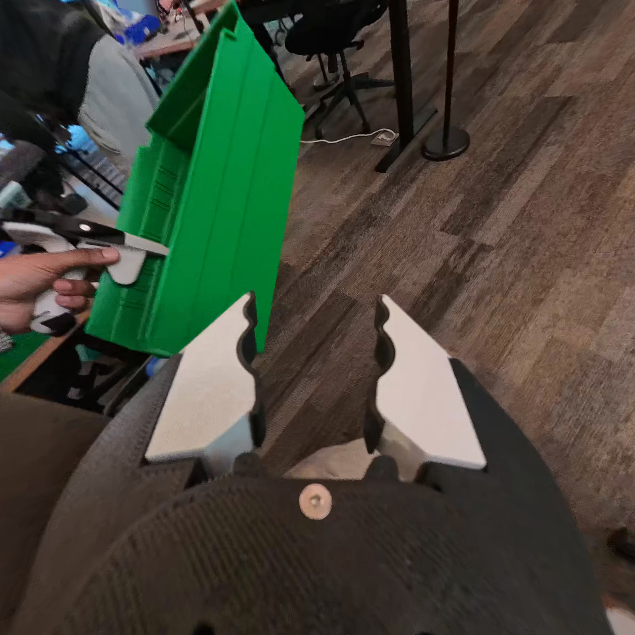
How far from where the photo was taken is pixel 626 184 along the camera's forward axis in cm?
107.3

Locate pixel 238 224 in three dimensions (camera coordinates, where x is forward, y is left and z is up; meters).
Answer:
(0.225, 0.066, 0.078)

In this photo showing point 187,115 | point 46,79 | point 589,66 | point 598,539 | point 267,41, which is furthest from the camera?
point 267,41

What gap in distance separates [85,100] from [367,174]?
1345mm

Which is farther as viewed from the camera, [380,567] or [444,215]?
[444,215]

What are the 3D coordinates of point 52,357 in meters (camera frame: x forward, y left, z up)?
(1.073, 1.066, -0.162)

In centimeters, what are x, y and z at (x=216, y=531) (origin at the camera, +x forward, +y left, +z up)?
(4.6, 1.7, -3.7)

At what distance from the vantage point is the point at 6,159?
0.903 ft

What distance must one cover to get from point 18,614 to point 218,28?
361mm

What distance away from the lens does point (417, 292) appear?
1.178 metres

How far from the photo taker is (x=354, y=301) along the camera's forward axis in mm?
1272

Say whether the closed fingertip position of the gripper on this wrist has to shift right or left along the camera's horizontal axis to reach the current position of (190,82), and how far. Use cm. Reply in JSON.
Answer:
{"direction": "left", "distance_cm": 13.7}

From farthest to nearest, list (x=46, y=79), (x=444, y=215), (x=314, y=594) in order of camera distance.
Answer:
(x=444, y=215)
(x=46, y=79)
(x=314, y=594)

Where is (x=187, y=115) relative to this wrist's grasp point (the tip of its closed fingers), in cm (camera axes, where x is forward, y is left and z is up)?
(16.9, 15.7, 23.0)

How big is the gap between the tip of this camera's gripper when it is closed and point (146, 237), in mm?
307

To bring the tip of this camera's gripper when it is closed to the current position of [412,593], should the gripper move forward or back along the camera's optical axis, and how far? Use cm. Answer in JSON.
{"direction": "back", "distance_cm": 11.3}

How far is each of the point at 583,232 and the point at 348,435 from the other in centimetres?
121.7

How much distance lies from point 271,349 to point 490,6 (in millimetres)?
3080

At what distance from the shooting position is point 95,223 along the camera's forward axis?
28.9 cm

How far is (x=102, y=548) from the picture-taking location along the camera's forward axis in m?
0.047

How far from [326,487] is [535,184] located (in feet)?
5.448

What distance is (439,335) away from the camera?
1061 mm

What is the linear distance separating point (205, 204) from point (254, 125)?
97mm

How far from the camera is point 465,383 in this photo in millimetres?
80

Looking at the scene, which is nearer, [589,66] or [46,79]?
[46,79]

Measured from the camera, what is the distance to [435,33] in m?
2.163

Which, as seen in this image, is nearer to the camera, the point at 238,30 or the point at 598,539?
the point at 238,30
